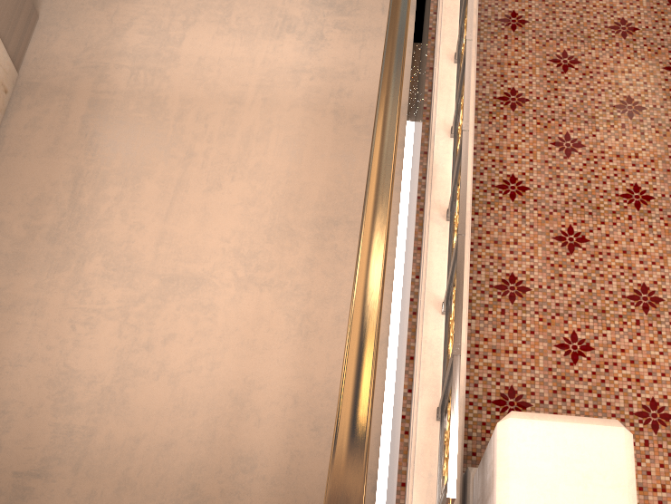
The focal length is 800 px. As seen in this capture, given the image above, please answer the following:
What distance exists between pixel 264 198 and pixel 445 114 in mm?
4008

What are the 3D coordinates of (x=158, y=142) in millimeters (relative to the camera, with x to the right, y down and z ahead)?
(-1678, -1021, 7860)

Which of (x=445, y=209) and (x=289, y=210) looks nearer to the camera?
(x=445, y=209)

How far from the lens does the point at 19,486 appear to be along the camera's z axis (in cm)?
601

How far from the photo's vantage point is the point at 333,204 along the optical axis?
292 inches

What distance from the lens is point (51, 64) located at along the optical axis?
845 cm

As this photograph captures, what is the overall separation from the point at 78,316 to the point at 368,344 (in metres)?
4.79

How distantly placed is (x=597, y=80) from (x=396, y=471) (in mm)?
2212

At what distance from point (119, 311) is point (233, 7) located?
12.2 feet

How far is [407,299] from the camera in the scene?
4074mm

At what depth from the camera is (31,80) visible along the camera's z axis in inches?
328

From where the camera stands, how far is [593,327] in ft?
10.9

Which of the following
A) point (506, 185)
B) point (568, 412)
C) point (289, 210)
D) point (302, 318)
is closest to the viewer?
point (568, 412)

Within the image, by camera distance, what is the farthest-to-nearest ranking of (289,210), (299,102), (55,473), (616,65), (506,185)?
(299,102)
(289,210)
(55,473)
(616,65)
(506,185)

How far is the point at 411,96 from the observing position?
320 inches

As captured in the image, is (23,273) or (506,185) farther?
(23,273)

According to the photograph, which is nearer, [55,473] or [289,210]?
[55,473]

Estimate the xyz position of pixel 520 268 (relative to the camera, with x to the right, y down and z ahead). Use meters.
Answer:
(0.81, 0.07, 3.48)

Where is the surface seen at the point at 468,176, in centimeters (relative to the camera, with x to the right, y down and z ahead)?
(57, -32, 344)

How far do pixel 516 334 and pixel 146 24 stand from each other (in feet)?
21.8

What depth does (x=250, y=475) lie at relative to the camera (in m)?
6.01

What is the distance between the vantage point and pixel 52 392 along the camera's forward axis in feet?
21.1

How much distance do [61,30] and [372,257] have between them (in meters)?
6.88
